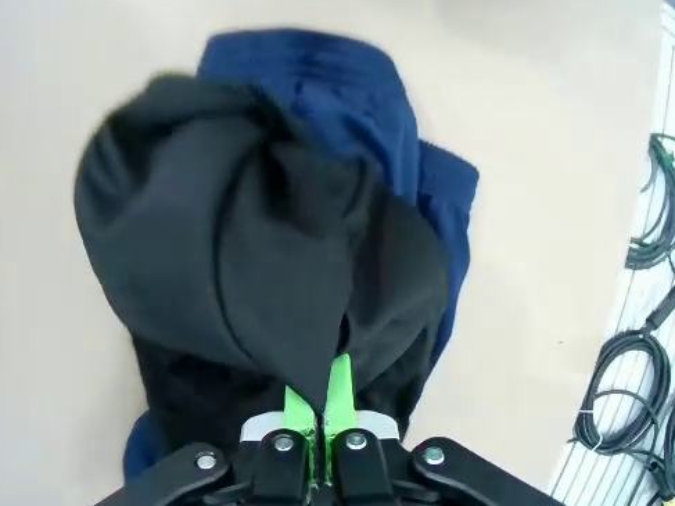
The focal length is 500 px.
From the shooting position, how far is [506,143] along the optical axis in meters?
0.385

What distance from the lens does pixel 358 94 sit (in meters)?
0.323

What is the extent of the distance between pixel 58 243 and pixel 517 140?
1.202ft

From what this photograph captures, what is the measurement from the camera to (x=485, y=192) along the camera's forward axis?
0.386 metres

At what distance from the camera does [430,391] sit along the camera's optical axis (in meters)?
0.398

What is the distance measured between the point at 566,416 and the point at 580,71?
1.052ft

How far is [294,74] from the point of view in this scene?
0.319m

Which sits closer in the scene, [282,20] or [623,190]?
[282,20]

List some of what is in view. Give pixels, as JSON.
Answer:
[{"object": "black garment", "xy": [268, 253]}]

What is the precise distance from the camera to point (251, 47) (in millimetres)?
315

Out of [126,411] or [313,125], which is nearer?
[313,125]

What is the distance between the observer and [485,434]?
414mm

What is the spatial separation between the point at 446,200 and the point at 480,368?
5.86 inches

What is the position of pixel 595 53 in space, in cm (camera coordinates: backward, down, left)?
(-39.3, -18.2, -23.5)

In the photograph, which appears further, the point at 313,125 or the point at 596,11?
the point at 596,11

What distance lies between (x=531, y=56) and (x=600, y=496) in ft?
2.026

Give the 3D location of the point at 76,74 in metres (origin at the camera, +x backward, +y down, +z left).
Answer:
(-0.318, -0.130, 0.192)

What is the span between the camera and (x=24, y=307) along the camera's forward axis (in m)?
0.331
